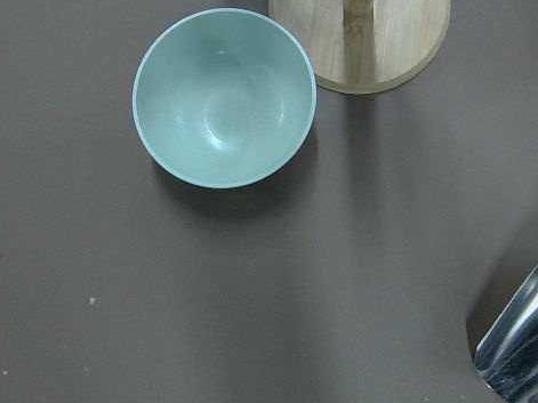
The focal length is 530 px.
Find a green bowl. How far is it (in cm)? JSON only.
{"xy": [224, 98], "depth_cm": 43.8}
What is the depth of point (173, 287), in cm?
42.4
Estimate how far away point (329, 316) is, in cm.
41.4
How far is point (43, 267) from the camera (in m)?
0.431
